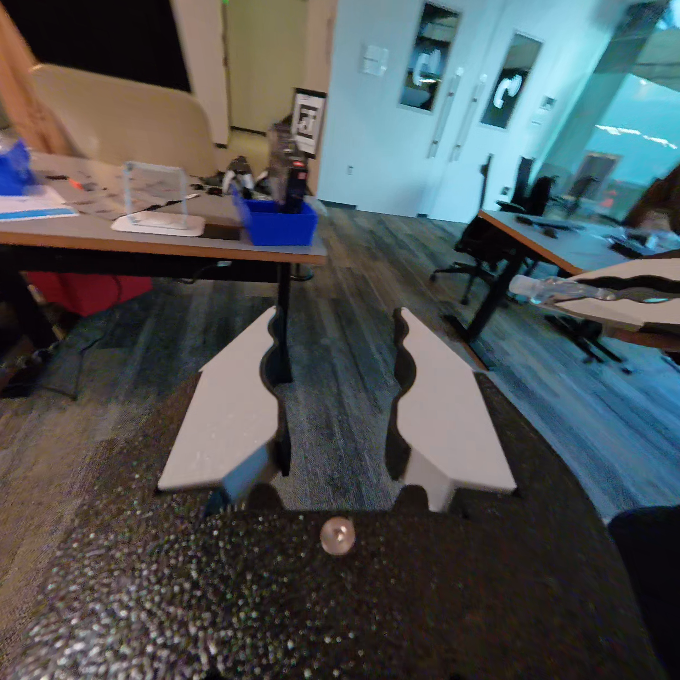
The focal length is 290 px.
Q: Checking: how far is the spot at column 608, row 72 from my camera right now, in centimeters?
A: 327.3cm
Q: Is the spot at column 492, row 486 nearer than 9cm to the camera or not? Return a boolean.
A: True
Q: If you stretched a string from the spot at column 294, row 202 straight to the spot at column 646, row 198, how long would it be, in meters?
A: 3.464m
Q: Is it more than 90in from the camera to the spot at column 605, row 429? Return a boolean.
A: False
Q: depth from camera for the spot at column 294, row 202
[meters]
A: 0.915m
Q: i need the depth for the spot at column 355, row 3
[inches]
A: 104.5in
